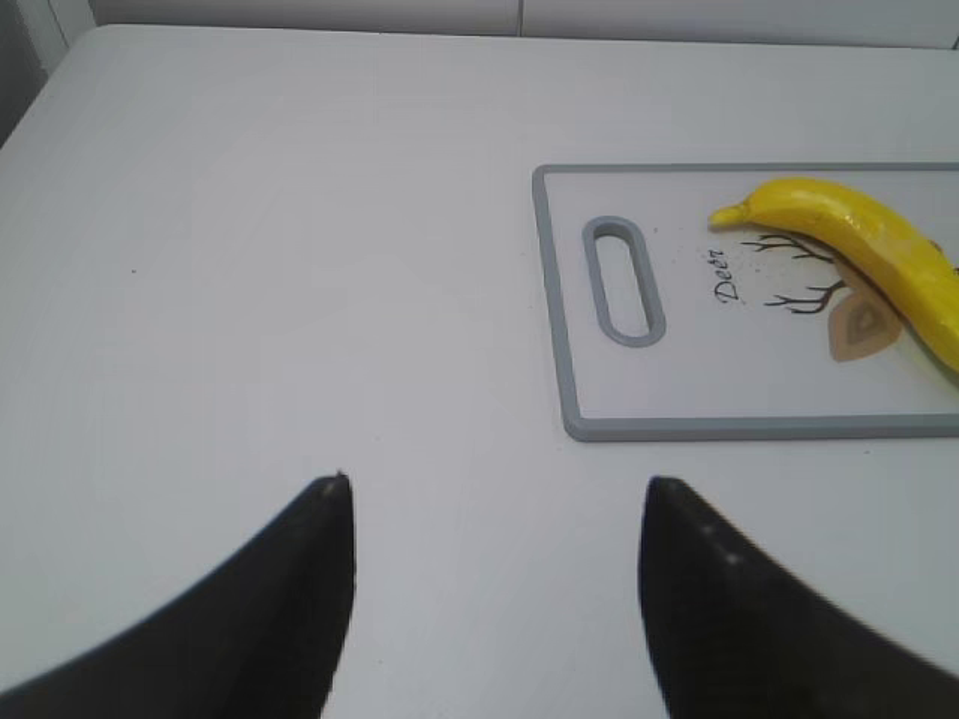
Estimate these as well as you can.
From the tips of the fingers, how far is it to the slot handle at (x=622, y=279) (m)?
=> 0.366
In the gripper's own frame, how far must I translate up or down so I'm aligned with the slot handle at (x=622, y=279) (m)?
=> 0.056 down
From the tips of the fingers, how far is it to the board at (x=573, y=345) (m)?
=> 0.315
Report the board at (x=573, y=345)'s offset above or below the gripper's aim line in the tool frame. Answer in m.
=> 0.082 down
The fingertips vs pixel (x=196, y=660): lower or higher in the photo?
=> higher
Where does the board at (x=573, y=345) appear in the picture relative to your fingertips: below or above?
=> above
